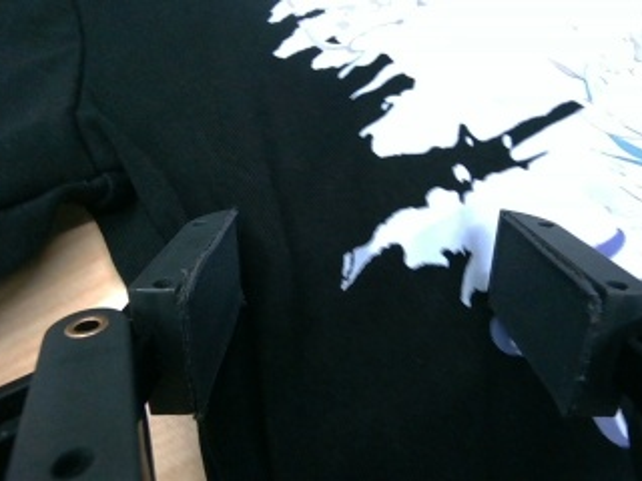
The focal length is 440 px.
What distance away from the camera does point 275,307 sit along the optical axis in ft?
0.374

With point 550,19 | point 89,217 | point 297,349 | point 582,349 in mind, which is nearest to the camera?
point 582,349

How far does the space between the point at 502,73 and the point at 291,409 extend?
5.30 inches

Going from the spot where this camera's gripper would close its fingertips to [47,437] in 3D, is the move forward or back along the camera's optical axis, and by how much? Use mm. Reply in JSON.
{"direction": "back", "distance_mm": 63}

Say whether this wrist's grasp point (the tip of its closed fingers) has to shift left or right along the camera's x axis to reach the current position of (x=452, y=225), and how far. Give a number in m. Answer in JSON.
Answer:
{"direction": "right", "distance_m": 0.026}

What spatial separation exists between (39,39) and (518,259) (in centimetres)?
18.4

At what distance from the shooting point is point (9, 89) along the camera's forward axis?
148 millimetres

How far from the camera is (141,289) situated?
7.3 cm

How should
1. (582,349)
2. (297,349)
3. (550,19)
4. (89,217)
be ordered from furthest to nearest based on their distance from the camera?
1. (550,19)
2. (89,217)
3. (297,349)
4. (582,349)

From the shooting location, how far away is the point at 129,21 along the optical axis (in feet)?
0.569

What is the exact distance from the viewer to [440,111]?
148 millimetres

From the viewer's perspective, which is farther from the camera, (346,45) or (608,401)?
(346,45)

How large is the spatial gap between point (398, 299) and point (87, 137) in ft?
0.355

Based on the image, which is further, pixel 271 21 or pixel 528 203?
pixel 271 21

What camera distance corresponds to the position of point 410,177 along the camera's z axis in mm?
134

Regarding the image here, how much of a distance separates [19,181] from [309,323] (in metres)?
0.091

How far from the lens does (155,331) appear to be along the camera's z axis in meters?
0.074

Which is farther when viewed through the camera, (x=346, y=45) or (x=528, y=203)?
(x=346, y=45)

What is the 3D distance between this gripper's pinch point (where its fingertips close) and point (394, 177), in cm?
3.6

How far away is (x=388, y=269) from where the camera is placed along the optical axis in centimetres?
12.1

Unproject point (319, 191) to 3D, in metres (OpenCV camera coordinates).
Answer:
(0.000, -0.015, 0.133)

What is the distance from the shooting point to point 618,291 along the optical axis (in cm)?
6.8

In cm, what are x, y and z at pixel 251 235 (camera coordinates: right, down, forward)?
(-1.9, -0.1, 12.3)

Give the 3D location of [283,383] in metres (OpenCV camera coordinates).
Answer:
(-0.009, 0.035, 0.106)

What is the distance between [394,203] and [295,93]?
59mm

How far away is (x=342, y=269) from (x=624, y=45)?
0.448ft

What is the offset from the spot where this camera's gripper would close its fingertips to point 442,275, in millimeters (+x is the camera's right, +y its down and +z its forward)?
(21, 2, 7)
